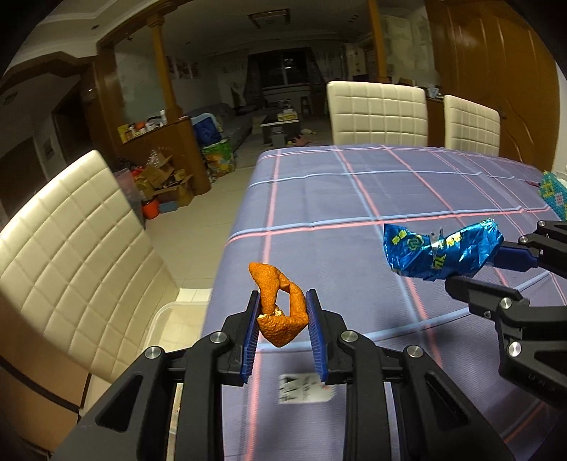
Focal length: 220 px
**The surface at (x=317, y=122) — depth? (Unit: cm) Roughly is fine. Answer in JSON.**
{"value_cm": 445}

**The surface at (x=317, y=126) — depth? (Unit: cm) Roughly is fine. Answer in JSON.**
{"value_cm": 406}

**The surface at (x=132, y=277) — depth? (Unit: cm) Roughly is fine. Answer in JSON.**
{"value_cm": 44}

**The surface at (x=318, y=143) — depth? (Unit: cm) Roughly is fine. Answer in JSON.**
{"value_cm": 312}

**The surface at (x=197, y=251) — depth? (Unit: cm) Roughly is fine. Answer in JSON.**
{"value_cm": 152}

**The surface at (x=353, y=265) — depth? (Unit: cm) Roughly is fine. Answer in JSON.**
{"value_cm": 24}

